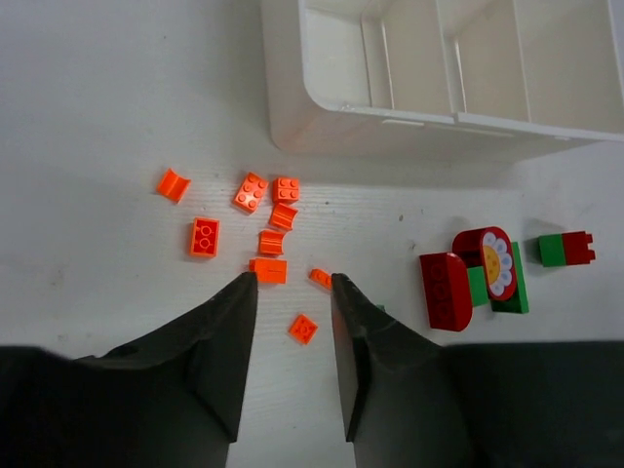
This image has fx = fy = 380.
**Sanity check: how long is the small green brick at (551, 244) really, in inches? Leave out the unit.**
1.2

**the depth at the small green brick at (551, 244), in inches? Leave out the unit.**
14.5

